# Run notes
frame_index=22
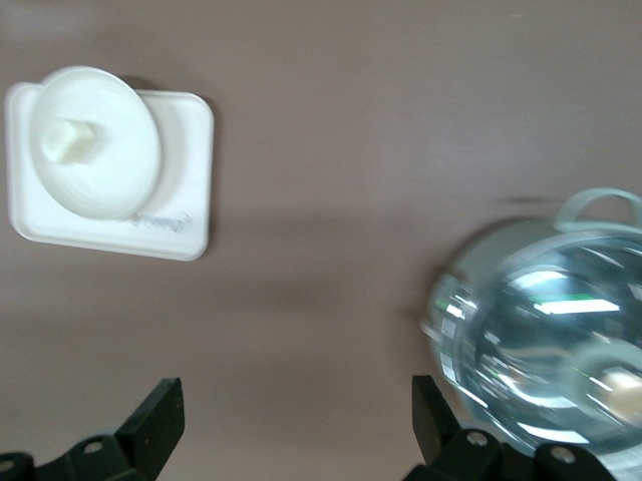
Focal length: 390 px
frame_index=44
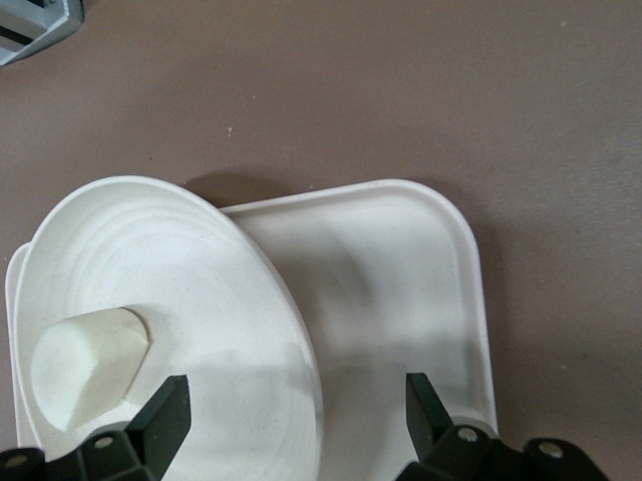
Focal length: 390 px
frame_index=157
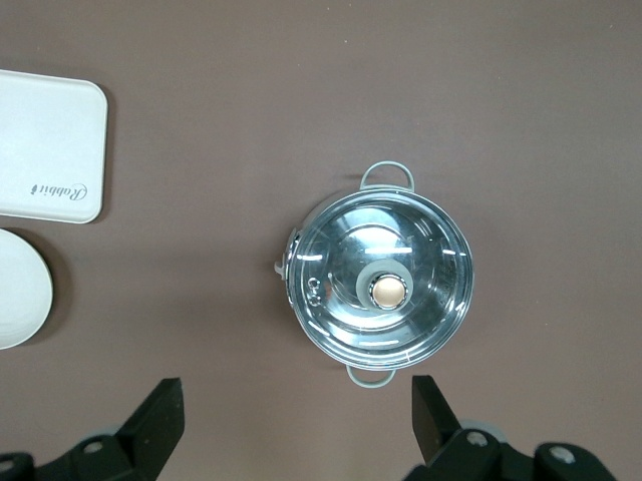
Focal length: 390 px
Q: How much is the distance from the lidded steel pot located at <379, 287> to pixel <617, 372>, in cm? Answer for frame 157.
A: around 52.0 centimetres
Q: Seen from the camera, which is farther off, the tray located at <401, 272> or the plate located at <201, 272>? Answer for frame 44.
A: the plate
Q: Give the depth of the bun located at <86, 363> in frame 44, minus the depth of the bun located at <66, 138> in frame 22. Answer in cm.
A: -32.0 centimetres
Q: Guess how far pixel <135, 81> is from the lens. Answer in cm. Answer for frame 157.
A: around 60.2 centimetres
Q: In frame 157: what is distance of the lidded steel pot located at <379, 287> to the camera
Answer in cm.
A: around 45.6 centimetres
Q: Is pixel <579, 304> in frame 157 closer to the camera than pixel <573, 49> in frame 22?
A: no
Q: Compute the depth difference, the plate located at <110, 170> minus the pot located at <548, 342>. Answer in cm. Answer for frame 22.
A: around 10.9 centimetres
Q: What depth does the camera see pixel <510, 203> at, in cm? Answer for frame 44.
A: around 15.4 centimetres
